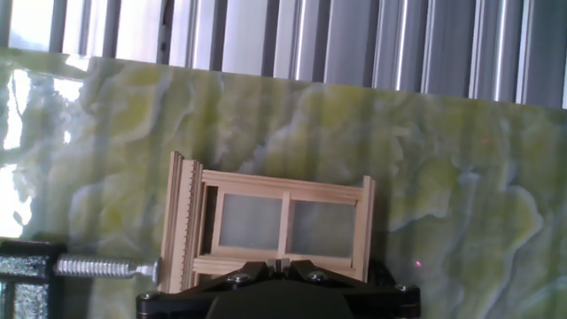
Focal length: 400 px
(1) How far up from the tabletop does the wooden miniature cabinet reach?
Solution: 2.7 centimeters.
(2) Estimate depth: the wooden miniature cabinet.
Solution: 29.7 centimeters.
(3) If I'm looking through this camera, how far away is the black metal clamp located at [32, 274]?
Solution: 26.9 centimeters.
